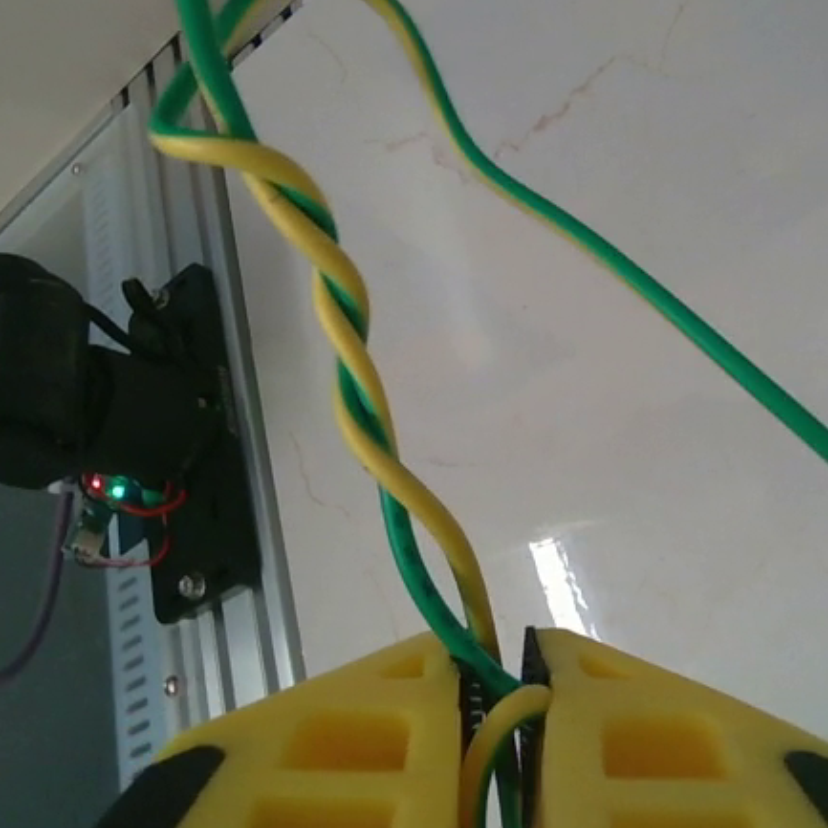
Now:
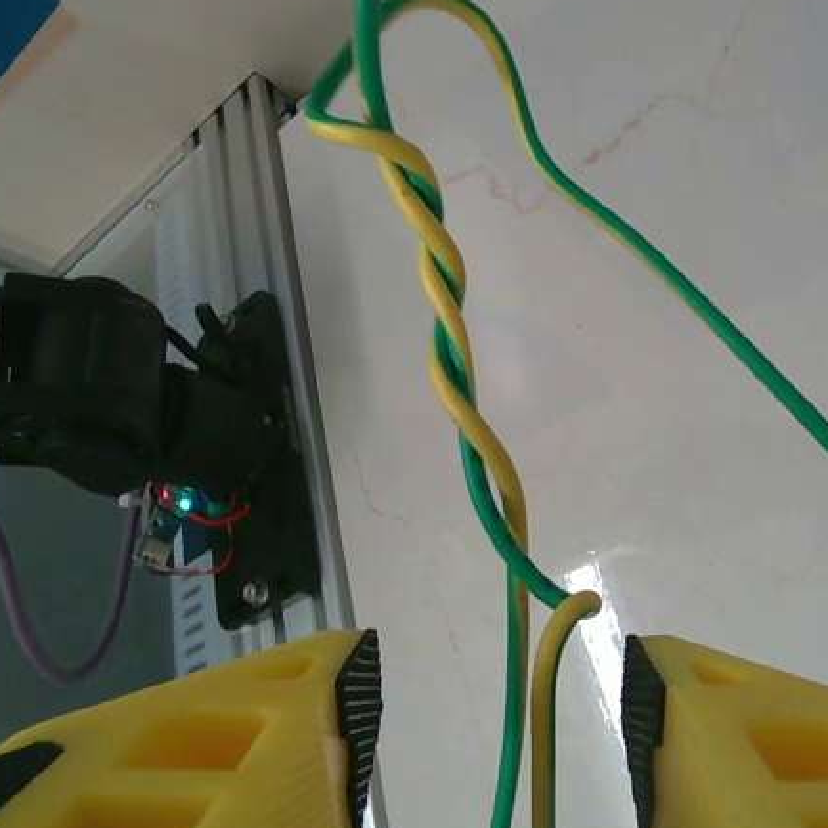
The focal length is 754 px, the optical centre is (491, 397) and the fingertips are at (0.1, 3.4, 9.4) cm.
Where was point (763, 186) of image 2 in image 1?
[719, 157]
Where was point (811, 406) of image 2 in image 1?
[780, 389]
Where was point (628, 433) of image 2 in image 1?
[580, 414]
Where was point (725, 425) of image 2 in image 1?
[683, 411]
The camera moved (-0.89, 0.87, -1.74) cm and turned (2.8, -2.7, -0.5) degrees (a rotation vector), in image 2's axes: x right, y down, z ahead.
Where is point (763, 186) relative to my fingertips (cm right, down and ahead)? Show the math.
Match in image 1: (719, 157)
Lens distortion: small
With the camera's turn undone = (719, 157) rotated by (-2.8, 2.7, 0.5) degrees = (757, 196)
Shift in y = 196 - 186 = 10 px
Pixels from centre = 196 - 397 = -201 px
Depth = (focal length * move down - pixels from centre * move ahead) / shift = (754 * 0.87 - (-201) * (-1.74)) / 10 = (655.98 - 349.74) / 10 = 306.24 / 10 = 30.6 cm
Right of the camera = (x - centre x) * depth / focal length = (763 - 491) * 30.6 / 754 = 11.0 cm
Down from the camera = (y - centre y) * depth / focal length = (186 - 397) * 30.6 / 754 = -8.6 cm
From the fingertips = (right, down, depth) - fingertips = (11.0, -8.6, 30.6) - (0.1, 3.4, 9.4) = (10.9, -12.0, 21.2) cm
Is that point where the fingertips would close? no
